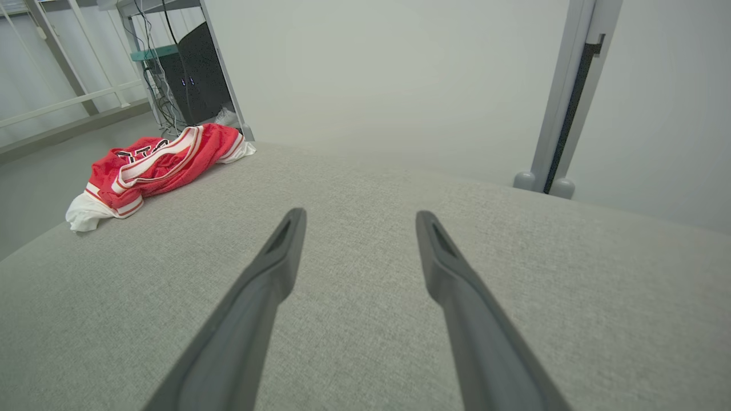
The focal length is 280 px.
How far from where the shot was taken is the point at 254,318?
0.065 metres

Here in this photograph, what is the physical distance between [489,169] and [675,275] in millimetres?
439

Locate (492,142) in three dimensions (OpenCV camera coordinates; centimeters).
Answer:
(27.3, -12.8, 59.2)

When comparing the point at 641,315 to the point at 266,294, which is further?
the point at 641,315

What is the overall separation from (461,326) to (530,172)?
614mm

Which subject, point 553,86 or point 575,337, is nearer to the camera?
point 575,337

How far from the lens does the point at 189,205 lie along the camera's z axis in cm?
37.5

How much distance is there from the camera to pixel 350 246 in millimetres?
270

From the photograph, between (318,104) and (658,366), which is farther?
(318,104)

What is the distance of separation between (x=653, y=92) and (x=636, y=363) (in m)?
0.460

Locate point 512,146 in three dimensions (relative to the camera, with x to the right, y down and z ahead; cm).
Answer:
(30.7, -11.6, 57.3)

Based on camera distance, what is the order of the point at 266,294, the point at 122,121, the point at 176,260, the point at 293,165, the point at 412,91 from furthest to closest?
the point at 122,121 → the point at 412,91 → the point at 293,165 → the point at 176,260 → the point at 266,294

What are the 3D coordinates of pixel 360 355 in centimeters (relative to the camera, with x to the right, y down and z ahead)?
(-0.3, 10.3, 18.5)

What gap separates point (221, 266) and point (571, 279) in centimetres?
30.6

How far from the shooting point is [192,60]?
4.936 feet

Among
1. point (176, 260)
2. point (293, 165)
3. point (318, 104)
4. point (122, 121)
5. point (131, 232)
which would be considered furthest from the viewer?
point (122, 121)

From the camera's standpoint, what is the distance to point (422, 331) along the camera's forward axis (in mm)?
194

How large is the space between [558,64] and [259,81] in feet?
2.711

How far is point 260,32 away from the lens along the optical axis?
0.799 meters

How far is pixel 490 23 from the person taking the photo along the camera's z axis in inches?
19.09

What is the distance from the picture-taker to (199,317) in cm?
22.5

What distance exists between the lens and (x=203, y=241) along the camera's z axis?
30.3 cm

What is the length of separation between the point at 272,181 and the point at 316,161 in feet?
0.299
